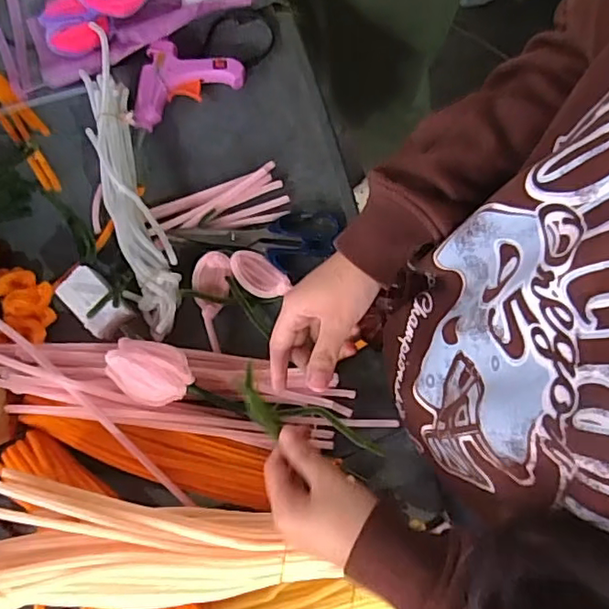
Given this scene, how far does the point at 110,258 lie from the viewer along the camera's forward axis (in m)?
0.587

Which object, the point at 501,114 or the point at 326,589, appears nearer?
the point at 501,114

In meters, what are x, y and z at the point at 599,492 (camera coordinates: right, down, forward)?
(0.118, 0.075, 0.227)

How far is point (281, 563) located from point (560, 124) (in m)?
0.366

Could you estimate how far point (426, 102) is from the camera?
3.142 ft

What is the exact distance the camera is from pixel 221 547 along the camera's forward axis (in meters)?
0.430

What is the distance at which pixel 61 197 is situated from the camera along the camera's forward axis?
60.5 centimetres

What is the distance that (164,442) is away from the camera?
20.05 inches

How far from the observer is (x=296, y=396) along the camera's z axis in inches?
20.81

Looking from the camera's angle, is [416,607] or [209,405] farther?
[209,405]

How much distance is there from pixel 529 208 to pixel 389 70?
0.635 meters

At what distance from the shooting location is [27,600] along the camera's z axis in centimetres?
42.3

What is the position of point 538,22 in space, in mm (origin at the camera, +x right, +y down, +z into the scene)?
(637, -767, 1539)

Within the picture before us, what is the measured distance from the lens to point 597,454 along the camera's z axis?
22.6 centimetres

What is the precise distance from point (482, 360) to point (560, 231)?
99 mm

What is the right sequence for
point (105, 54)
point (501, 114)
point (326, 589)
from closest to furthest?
1. point (501, 114)
2. point (326, 589)
3. point (105, 54)

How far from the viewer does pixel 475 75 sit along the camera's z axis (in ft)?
5.243

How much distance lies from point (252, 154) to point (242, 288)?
155 mm

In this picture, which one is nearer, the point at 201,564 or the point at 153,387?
the point at 201,564

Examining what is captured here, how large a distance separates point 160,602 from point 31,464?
17.7 cm

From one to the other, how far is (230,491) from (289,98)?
418 millimetres

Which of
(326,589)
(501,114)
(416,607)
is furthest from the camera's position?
(326,589)

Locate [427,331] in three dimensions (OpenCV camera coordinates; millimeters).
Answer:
(93, 21, 428)
